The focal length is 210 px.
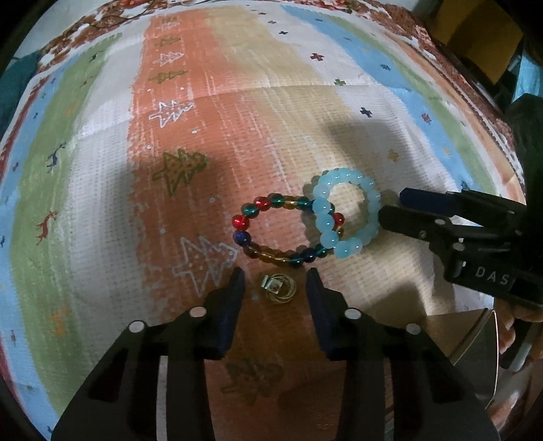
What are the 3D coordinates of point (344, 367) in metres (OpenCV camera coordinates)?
(0.047, 0.098, 0.112)

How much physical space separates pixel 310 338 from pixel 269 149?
13.7 cm

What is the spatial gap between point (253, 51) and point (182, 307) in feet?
0.965

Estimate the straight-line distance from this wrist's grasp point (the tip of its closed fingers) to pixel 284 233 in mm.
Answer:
29

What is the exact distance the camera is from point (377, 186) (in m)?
0.162

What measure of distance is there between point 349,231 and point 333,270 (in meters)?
0.031

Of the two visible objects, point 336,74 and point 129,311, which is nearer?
point 129,311

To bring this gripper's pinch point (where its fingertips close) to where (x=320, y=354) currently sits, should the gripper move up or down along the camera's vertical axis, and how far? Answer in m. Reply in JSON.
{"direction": "down", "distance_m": 0.049}

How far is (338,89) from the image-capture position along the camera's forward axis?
19.7 centimetres

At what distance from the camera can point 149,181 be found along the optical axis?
0.422 feet

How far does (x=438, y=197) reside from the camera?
13.3 centimetres

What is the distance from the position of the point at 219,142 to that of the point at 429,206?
182mm

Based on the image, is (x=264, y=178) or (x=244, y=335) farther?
(x=264, y=178)

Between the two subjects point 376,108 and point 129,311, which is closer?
point 129,311

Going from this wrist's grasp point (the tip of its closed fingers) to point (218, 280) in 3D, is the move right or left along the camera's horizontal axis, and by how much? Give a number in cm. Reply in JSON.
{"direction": "left", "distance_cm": 3.3}

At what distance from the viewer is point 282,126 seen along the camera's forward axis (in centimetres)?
16.3

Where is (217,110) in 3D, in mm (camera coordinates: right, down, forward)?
(-51, -99, 158)

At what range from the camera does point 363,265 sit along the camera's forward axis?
0.448 ft

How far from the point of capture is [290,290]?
124 millimetres

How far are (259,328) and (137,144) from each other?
0.166 metres

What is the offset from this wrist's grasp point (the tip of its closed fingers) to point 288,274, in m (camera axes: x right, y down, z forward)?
(0.009, -0.003, -0.004)

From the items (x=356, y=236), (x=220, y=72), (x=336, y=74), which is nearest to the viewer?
(x=356, y=236)

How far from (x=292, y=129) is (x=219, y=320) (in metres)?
0.153

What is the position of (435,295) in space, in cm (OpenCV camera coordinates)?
(14.3, 6.4, 13.7)

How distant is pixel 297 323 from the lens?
0.118 m

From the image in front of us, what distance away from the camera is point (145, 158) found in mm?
133

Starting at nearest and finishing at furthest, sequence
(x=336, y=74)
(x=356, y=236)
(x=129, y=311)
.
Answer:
(x=129, y=311) < (x=356, y=236) < (x=336, y=74)
